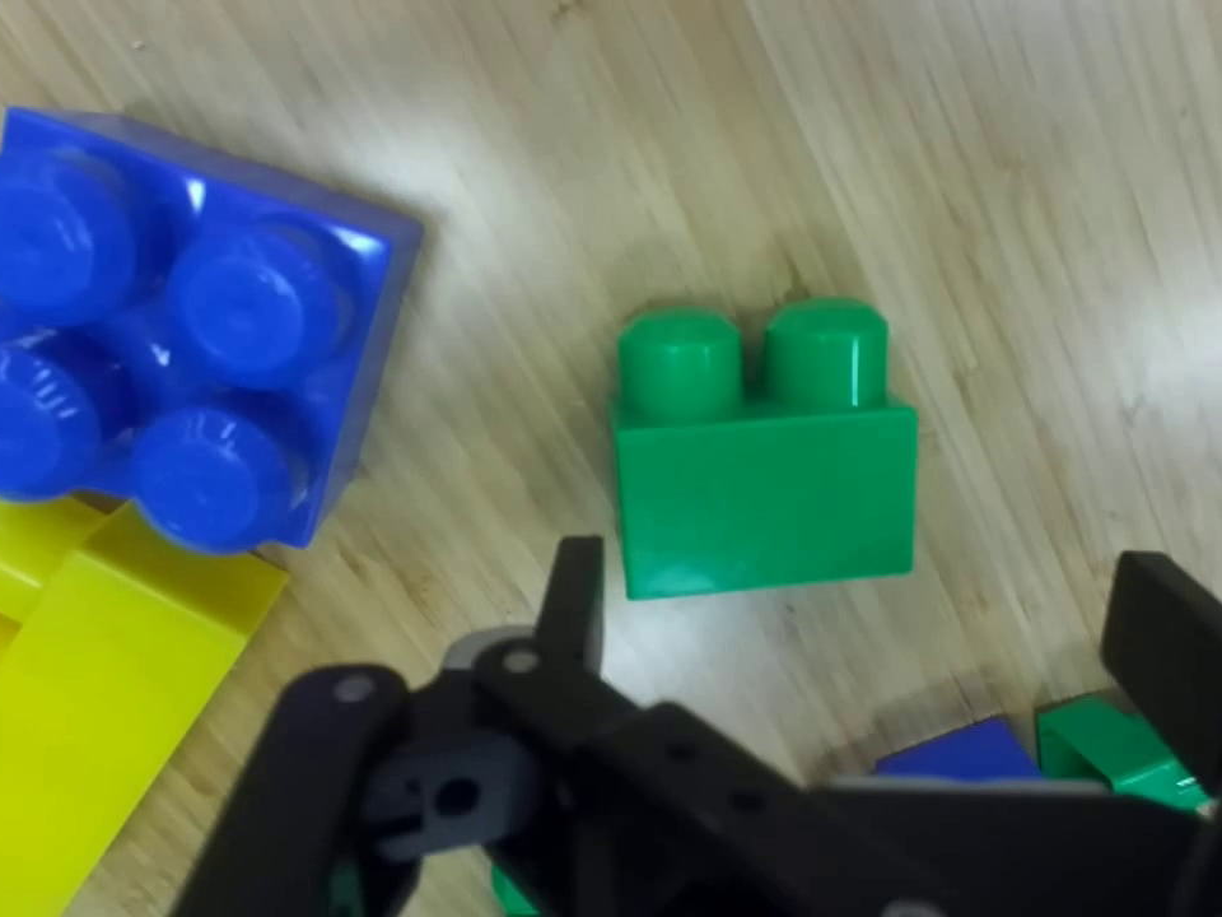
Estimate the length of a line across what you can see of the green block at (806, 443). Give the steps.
Real size ~ 6.2 cm
Edge pixels: (613, 457), (918, 436)
Apparent size = sqrt((918 - 613)**2 + (457 - 436)**2) = 306 px
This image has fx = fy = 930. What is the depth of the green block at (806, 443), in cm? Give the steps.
Distance from the camera = focal length * real size / apparent size = 930 * 6.2 / 306 = 18.8 cm
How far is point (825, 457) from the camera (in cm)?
19.0
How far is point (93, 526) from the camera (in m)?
0.19
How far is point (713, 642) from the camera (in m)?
0.24
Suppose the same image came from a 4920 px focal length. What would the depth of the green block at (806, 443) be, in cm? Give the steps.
Distance from the camera = focal length * real size / apparent size = 4920 * 6.2 / 306 = 99.7 cm
